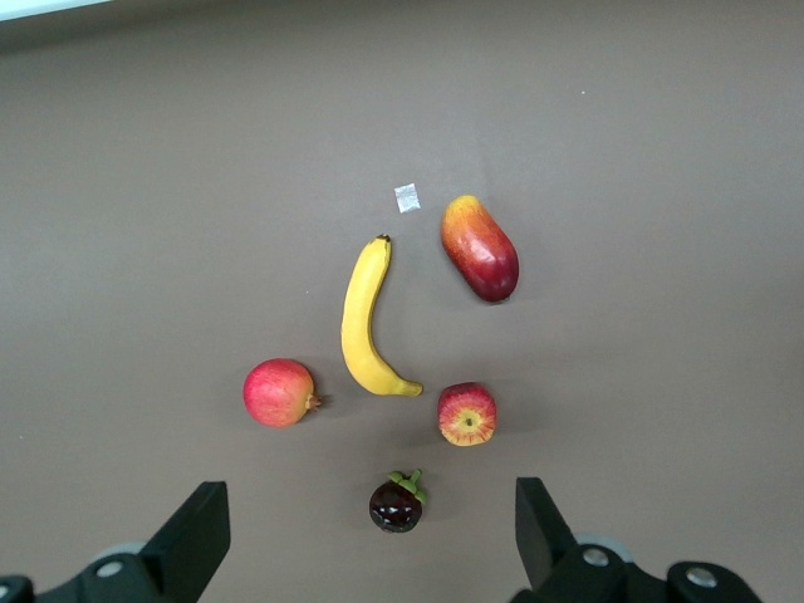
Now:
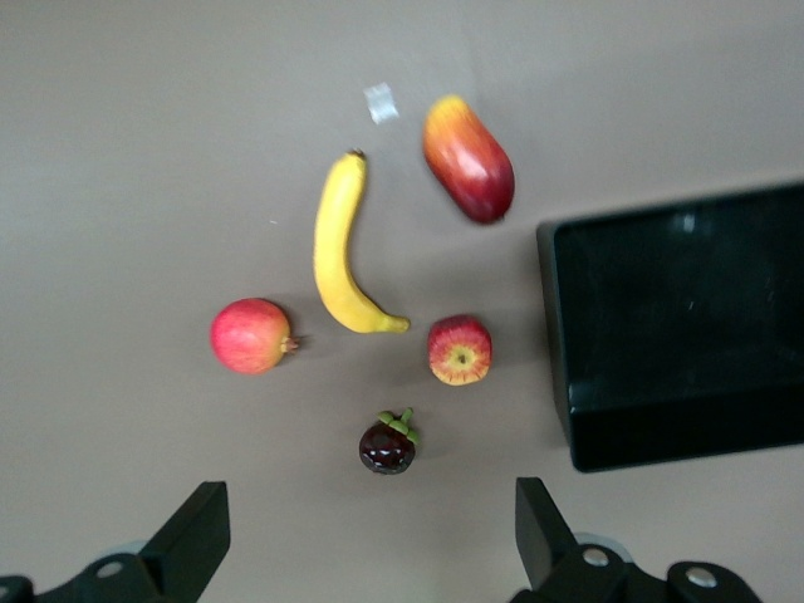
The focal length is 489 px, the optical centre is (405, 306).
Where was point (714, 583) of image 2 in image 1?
on the gripper
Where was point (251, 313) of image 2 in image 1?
[282, 370]
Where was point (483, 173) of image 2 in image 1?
[492, 259]
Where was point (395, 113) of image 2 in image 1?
[418, 206]
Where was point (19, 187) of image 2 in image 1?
[94, 253]
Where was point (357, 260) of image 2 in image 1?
[378, 329]
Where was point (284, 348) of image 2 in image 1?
[308, 405]
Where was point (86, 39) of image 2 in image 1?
[168, 138]
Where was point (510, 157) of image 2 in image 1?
[516, 246]
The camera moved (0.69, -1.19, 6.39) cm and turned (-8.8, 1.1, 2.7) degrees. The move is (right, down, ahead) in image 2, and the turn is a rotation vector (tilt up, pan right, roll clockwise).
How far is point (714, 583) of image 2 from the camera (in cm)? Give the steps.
Match in image 1: it moves with the camera, so can't triangulate
Depth: about 9.2 cm
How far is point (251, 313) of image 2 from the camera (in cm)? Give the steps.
Match in image 1: (282, 370)
Lens distortion: small
With the camera's turn undone = (282, 370) rotated by (8.8, -1.1, -2.7) degrees = (275, 301)
Disparity in x = 275 - 251 = 24 px
Pixels from centre = 275 - 405 = -130 px
Depth = (focal length * move right - pixels from centre * move ahead) / disparity = (489 * 0.69 - (-130) * 6.39) / 24 = (337.41 - (-830.7)) / 24 = 1168.11 / 24 = 48.7 cm
